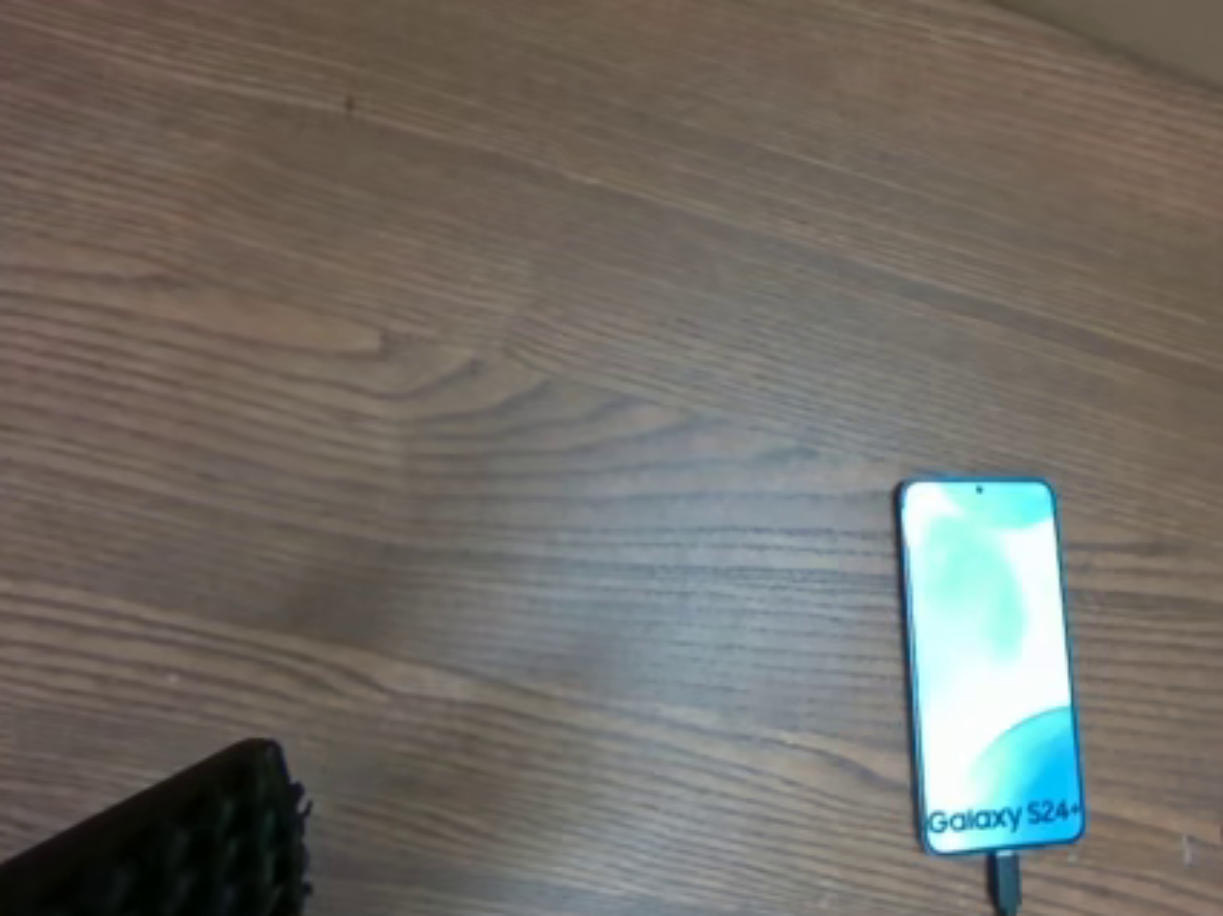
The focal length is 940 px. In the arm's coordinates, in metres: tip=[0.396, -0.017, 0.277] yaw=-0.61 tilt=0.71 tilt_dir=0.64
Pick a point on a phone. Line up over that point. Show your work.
Phone: at (997, 770)
Going straight down, the gripper lands at: (554, 696)
Gap right in the image ≈ 0.185 m
Gap up in the image ≈ -0.031 m
Image right, in the arm's axes = (cos(yaw), sin(yaw)) = (cos(-0.61), sin(-0.61)) = (0.820, -0.573)
Image up, in the arm's axes = (-sin(yaw), cos(yaw)) = (0.573, 0.820)
Move = gap right × image right + gap up × image up = 0.185 × (0.820, -0.573) + (-0.031) × (0.573, 0.820) = (0.134, -0.131) m
Goal = tip + move = (0.396, -0.017) + (0.134, -0.131) = (0.530, -0.148) m
Length of the move = √(0.134² + (-0.131)²) = 0.187 m
Lined up before moving (within 0.02 m)? 0.187 ≥ 0.02, so no
